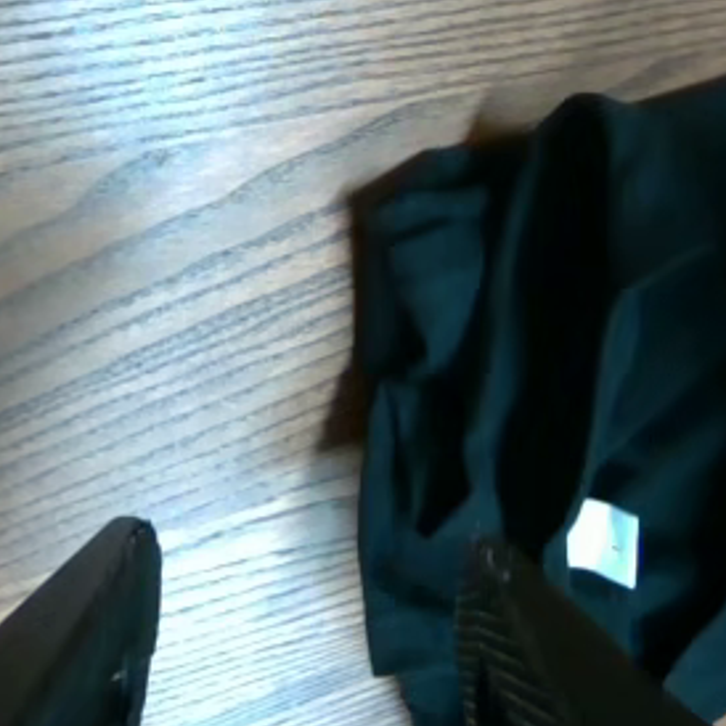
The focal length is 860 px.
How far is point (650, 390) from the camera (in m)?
0.25
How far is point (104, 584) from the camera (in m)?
0.07
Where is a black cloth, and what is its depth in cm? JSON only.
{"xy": [589, 364], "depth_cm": 23.3}
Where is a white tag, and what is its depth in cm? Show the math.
Location: (608, 531)
Edges: (596, 572), (620, 511)
Span in pixels = √((620 - 596)² + (572 - 511)²) = 66 px
Actual span ≈ 2.0 cm
Depth = focal length × actual span / span in pixels = 860 × 2.0 / 66 = 26.1 cm
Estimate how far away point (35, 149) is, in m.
0.23
